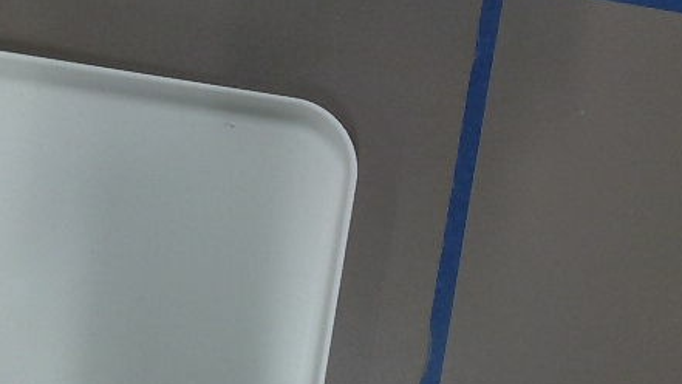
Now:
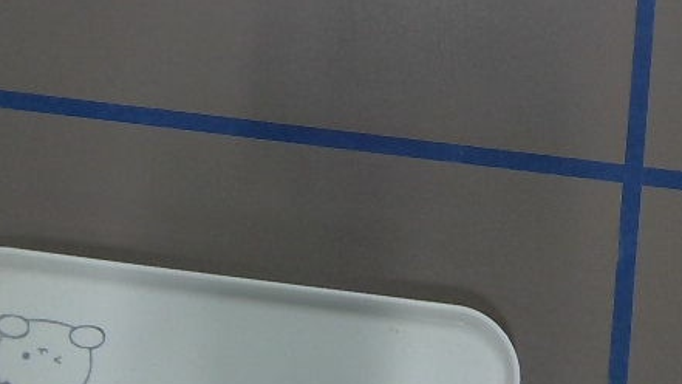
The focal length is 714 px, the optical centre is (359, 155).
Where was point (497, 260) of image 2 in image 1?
[346, 57]
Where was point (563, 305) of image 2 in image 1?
[413, 107]
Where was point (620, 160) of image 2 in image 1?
out of view
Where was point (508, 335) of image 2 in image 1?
[348, 131]
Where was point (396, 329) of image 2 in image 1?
[233, 124]
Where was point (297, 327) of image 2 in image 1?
[126, 119]
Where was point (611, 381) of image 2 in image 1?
[456, 186]
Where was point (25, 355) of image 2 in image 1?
out of view
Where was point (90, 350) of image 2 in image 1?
out of view
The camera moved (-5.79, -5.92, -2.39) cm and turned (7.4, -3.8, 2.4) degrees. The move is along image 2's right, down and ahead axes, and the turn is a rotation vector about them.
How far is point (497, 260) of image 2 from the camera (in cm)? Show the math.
In image 1: (346, 57)
Lens distortion: small
Corrected for the turn = (346, 57) rotated by (-7.4, 3.8, -2.4) degrees = (391, 149)
Disparity in y = 149 - 260 = -111 px
Pixels from centre = 149 - 155 = -6 px
Depth = (focal length × move down - pixels from centre × move ahead) / disparity = (714 × (-5.92) - (-6) × (-2.39)) / (-111) = (-4226.88 - 14.34) / (-111) = -4241.22 / (-111) = 38.2 cm
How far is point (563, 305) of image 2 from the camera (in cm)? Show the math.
In image 1: (413, 107)
Lens distortion: small
Corrected for the turn = (413, 107) rotated by (-7.4, 3.8, -2.4) degrees = (461, 196)
Disparity in y = 196 - 305 = -109 px
Pixels from centre = 196 - 155 = 41 px
Depth = (focal length × move down - pixels from centre × move ahead) / disparity = (714 × (-5.92) - 41 × (-2.39)) / (-109) = (-4226.88 - (-97.99)) / (-109) = -4128.89 / (-109) = 37.9 cm
